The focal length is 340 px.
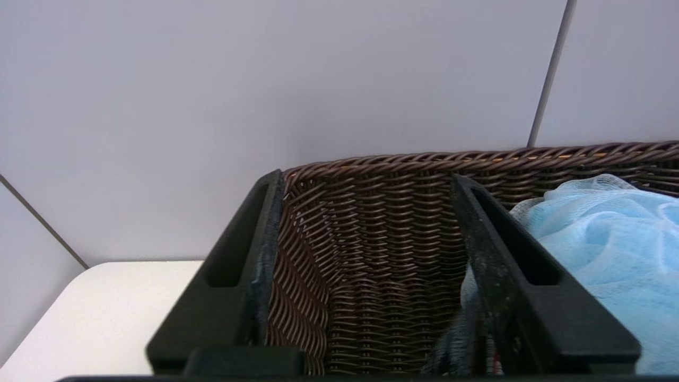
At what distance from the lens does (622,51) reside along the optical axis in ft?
0.60

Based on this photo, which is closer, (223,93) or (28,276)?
(223,93)

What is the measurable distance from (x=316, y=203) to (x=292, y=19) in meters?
0.12

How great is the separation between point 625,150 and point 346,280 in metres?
0.21

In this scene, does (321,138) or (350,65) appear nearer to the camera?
(350,65)

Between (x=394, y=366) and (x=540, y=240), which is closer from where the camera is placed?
(x=540, y=240)

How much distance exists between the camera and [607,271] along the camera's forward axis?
0.457ft

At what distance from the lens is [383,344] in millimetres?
234

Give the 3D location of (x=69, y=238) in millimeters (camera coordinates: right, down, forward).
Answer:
(-256, 43, 321)

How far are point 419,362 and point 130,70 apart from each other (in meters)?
0.26

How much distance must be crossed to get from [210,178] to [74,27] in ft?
0.39

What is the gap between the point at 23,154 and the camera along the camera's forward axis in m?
0.26

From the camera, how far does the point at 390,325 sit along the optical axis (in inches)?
9.63

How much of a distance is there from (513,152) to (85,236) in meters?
0.37

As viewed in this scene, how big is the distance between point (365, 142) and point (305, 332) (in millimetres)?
128

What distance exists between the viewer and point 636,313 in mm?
131

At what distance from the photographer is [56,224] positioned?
308 millimetres

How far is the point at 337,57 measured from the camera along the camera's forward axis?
196mm

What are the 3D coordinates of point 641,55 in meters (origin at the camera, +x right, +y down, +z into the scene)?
(0.163, -0.074, 0.183)

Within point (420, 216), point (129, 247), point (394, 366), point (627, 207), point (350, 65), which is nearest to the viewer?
point (627, 207)

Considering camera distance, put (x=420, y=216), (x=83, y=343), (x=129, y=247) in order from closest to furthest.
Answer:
1. (x=420, y=216)
2. (x=83, y=343)
3. (x=129, y=247)

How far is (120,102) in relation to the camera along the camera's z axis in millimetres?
223

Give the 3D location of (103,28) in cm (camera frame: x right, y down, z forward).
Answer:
(-13.5, -9.4, 19.3)
